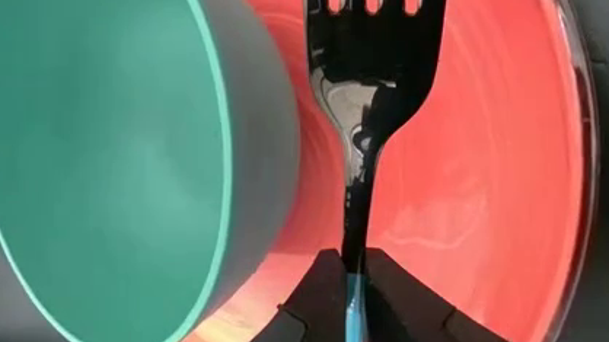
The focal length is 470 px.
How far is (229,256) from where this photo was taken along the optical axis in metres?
0.12

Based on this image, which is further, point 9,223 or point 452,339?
point 9,223

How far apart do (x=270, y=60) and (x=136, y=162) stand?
10.5 centimetres

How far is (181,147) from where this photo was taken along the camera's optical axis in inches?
8.32

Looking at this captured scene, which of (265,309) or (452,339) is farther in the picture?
(265,309)

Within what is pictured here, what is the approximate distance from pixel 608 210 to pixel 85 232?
0.19 m

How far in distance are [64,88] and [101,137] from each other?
25 millimetres

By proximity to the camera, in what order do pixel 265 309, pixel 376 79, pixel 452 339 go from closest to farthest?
pixel 452 339
pixel 376 79
pixel 265 309

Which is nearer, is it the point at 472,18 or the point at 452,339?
the point at 452,339

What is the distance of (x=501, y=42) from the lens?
135 millimetres

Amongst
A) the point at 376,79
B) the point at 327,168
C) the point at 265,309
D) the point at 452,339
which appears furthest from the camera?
the point at 265,309

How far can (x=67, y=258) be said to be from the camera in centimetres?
19.4

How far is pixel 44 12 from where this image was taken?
17.8 cm

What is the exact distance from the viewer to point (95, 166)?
0.692 feet

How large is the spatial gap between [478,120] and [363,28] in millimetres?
71

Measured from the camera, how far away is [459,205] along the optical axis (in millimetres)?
154

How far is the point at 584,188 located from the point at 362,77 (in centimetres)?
8.4

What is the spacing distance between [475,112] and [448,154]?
16 mm

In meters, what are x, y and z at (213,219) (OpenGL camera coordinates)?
(-0.039, -0.021, -0.202)

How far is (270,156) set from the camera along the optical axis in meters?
0.13

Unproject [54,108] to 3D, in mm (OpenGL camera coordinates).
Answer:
(-105, 26, -201)

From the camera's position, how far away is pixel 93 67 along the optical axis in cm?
19.9

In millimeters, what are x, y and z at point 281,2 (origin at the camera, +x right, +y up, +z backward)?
(-9, 64, -184)
